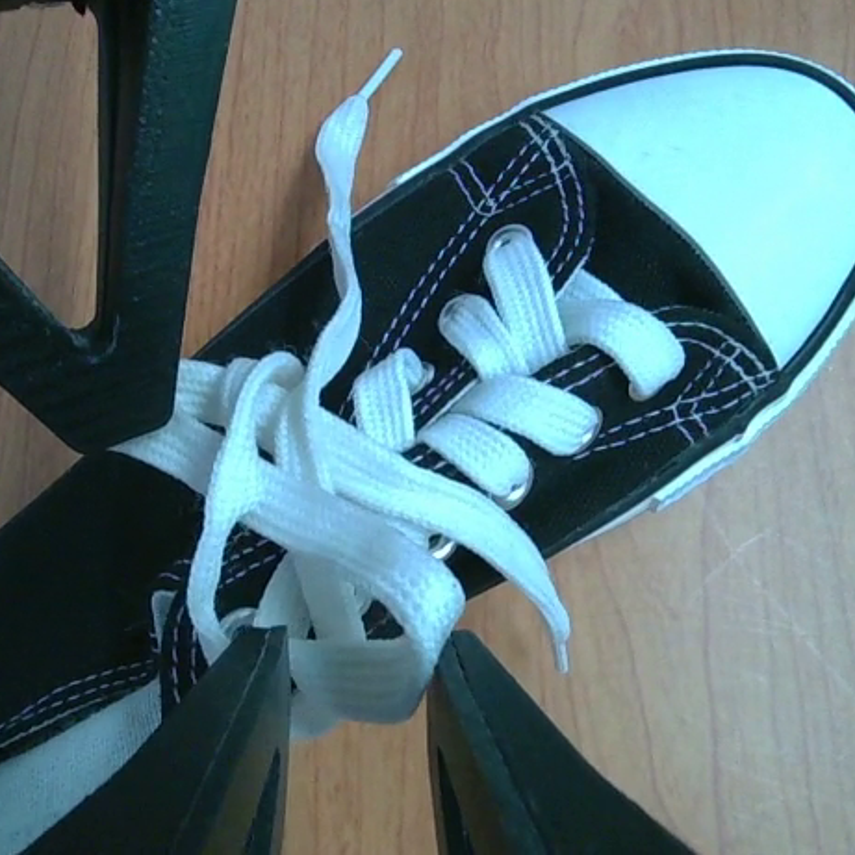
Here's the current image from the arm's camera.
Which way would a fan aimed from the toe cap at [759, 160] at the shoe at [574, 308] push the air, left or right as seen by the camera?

left

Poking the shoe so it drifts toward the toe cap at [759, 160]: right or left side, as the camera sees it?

left

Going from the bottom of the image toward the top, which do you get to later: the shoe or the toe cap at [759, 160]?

the toe cap

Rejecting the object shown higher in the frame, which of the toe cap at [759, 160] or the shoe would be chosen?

the shoe

